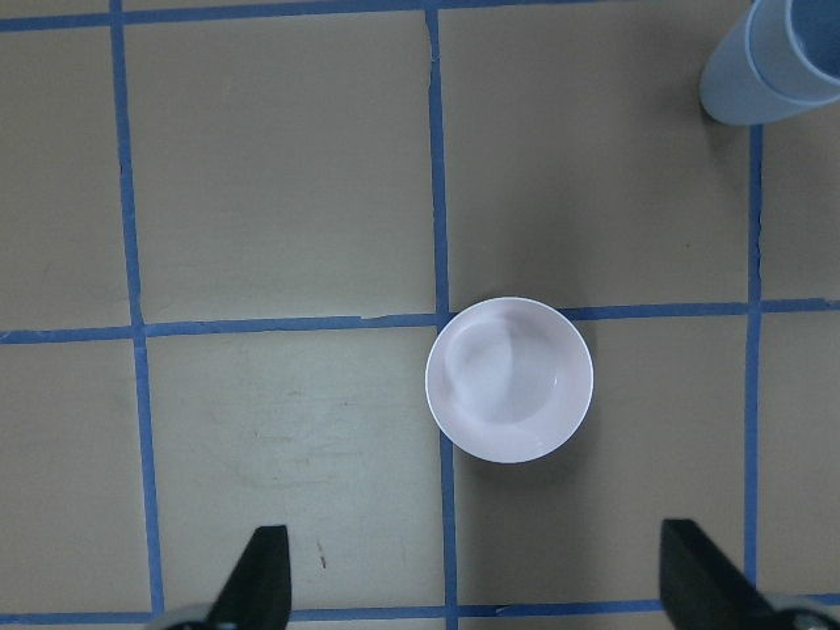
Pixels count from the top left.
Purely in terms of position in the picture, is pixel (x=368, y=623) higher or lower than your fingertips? In the picture, pixel (x=368, y=623) appears lower than the fingertips.
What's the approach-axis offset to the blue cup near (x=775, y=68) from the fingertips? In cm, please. 21.1 centimetres along the approach axis.
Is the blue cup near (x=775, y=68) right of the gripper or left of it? Right, no doubt.
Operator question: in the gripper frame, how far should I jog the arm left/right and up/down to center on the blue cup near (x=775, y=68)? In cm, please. The gripper should go 18.8 centimetres to the right and 17.8 centimetres up.
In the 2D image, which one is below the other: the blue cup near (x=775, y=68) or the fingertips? In the 2D image, the fingertips are below the blue cup near (x=775, y=68).
